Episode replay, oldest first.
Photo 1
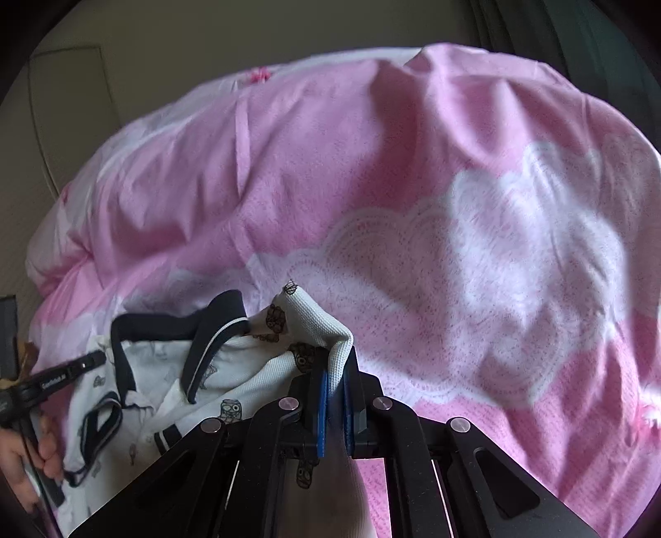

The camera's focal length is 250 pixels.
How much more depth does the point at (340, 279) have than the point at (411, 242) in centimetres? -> 2.9
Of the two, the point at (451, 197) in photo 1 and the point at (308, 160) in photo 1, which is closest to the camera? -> point at (451, 197) in photo 1
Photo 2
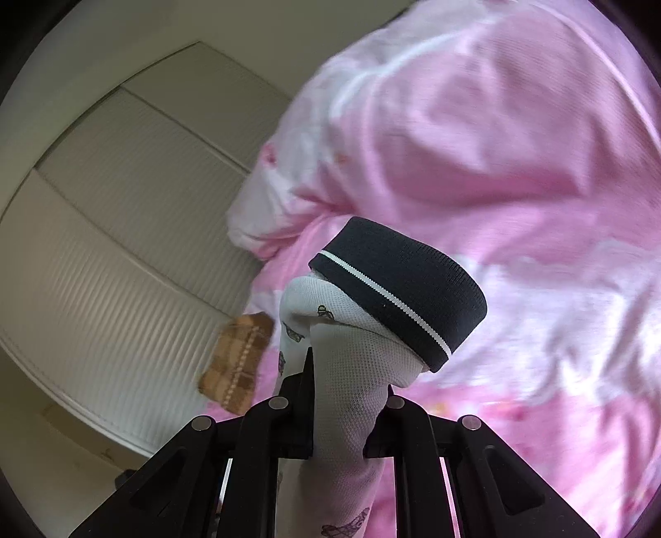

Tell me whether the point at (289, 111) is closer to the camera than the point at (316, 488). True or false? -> False
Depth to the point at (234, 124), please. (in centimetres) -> 155.9
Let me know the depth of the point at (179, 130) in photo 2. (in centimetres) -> 128.3
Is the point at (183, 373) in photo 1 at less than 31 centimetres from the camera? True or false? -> True
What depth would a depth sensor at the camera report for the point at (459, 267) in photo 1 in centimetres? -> 11.6
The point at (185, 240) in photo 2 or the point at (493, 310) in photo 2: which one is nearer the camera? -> point at (493, 310) in photo 2
